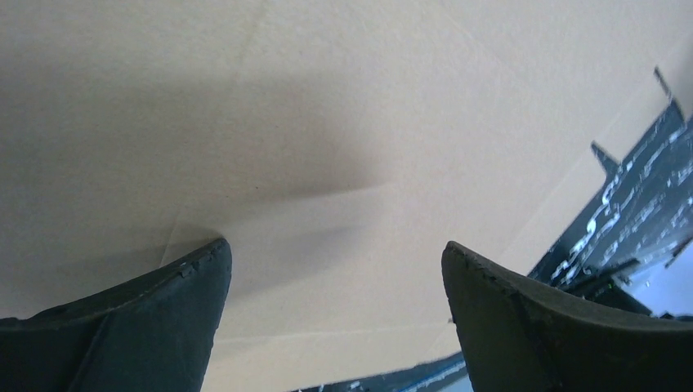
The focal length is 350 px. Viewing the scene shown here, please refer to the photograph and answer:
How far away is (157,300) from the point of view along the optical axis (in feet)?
0.287

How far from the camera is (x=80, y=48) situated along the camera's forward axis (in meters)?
0.092

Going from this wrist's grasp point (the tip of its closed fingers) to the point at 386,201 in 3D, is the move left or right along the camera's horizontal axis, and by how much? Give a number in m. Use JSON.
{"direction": "right", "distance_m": 0.027}

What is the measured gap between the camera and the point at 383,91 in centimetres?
14.3

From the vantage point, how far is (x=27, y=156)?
10.0cm

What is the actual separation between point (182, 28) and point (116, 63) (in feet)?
0.067

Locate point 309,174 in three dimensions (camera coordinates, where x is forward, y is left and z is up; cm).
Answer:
(15.0, 1.3, 1.1)

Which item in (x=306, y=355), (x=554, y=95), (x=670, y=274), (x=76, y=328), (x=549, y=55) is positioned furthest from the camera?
(x=670, y=274)

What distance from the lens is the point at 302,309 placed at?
204 millimetres

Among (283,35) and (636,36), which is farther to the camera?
(636,36)

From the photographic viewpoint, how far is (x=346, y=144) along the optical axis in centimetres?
15.1

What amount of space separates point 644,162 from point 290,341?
348 mm

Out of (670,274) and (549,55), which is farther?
(670,274)

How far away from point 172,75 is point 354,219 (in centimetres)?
10.5

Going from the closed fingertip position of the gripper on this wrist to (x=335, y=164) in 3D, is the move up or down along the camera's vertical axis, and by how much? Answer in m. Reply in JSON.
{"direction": "up", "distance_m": 0.033}

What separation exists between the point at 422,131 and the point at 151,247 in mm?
126

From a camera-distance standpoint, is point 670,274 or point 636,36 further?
point 670,274

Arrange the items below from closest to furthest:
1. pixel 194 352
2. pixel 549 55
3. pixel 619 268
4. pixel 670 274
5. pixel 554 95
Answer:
pixel 194 352, pixel 549 55, pixel 554 95, pixel 619 268, pixel 670 274

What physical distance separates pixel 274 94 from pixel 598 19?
0.174m

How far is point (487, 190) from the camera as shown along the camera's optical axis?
0.222 meters

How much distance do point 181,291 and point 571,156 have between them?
263mm

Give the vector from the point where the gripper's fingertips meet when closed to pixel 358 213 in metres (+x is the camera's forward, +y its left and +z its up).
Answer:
(0.030, -0.012, 0.011)

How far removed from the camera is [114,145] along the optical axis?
4.29 inches

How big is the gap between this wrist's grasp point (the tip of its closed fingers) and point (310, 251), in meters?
0.033

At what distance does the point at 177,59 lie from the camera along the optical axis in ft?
0.340

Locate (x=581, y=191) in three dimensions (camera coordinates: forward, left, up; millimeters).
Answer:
(291, -201, 7)

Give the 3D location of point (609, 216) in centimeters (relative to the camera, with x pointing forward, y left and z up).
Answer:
(36.0, -27.8, -1.7)
